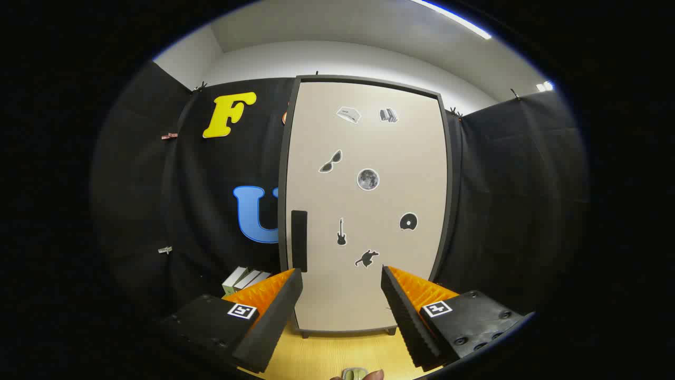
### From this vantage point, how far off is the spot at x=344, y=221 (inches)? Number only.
13.8

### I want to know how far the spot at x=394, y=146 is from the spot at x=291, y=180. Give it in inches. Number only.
9.2

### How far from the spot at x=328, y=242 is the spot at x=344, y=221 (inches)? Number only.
2.4

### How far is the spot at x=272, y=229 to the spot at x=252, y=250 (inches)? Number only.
6.7

